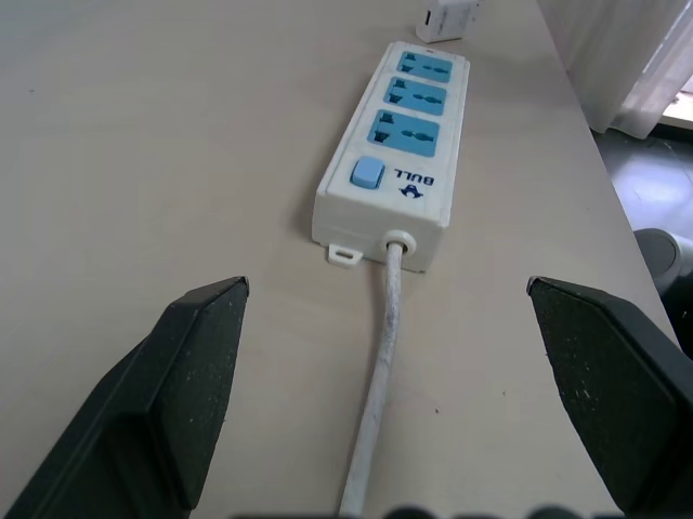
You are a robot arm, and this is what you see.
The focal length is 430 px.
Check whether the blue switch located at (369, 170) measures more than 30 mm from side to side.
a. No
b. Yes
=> a.
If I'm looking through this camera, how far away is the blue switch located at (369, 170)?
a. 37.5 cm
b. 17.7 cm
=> b.
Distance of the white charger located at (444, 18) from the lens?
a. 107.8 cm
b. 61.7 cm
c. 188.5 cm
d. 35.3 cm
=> d.
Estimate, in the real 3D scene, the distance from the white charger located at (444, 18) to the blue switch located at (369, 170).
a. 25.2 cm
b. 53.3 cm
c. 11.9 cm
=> a.
